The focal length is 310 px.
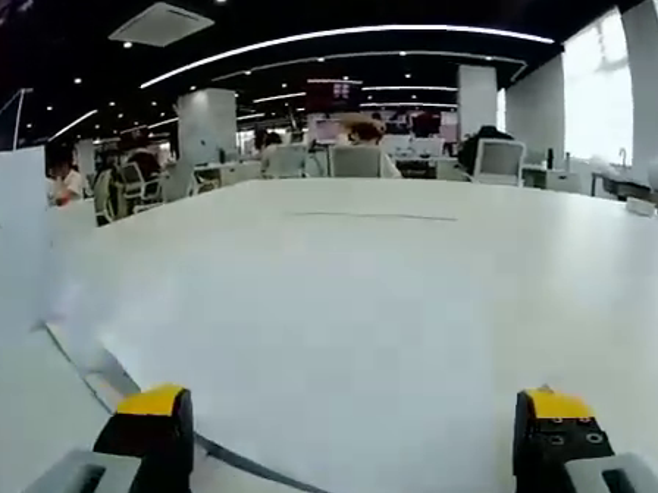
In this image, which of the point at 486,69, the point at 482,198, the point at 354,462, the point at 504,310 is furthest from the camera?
the point at 486,69

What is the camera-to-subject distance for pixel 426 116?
5.53 meters

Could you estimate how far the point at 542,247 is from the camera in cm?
32.8

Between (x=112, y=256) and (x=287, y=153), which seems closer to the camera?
(x=112, y=256)

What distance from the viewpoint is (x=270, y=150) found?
12.635ft

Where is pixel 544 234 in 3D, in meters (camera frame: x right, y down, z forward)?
(0.321, -0.022, 0.383)

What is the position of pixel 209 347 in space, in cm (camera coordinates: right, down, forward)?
(-7.8, 6.4, 18.2)

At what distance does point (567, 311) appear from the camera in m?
0.19

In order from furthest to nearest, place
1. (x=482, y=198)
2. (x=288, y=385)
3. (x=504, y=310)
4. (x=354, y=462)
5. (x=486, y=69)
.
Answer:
(x=486, y=69) → (x=482, y=198) → (x=504, y=310) → (x=288, y=385) → (x=354, y=462)

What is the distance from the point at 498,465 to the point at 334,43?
5.62 m

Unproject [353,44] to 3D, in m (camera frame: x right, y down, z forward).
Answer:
(0.348, -3.510, 4.535)

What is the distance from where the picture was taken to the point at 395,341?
182 millimetres

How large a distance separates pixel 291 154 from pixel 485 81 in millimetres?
3996

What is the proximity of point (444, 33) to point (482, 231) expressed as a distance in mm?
5080

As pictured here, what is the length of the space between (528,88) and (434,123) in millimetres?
2112

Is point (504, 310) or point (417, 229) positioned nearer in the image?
point (504, 310)

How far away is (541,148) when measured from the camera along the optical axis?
4.20 meters

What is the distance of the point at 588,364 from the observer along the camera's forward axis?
12.8 centimetres

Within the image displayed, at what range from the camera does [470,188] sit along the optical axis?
0.82 metres

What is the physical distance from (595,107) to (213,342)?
4.27 meters

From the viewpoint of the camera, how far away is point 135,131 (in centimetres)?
412.4

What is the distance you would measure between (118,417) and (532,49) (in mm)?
5998

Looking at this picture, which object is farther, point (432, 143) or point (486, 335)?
point (432, 143)
